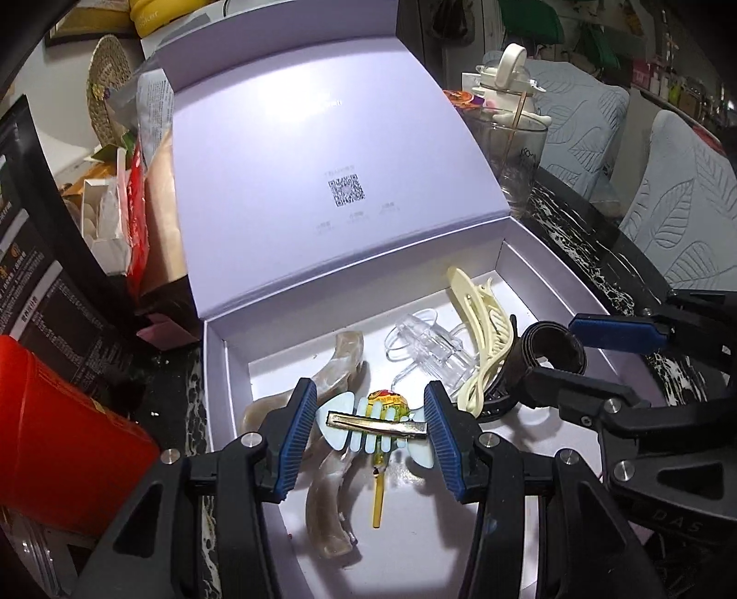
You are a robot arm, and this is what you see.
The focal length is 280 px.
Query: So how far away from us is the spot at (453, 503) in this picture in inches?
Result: 4.9 inches
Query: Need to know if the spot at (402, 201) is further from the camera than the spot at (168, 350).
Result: no
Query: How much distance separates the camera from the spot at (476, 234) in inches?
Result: 7.1 inches
